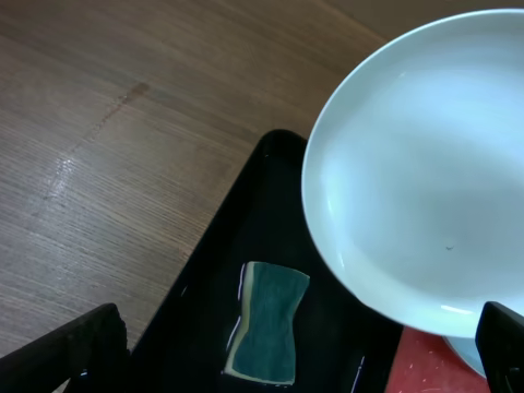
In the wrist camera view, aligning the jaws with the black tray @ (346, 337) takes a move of 4.1 centimeters right and 18.5 centimeters down.
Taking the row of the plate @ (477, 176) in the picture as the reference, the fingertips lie below it.
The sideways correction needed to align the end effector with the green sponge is 3.3 centimeters left.
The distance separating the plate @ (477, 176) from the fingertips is 14.3 centimeters.
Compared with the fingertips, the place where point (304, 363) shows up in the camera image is lower.
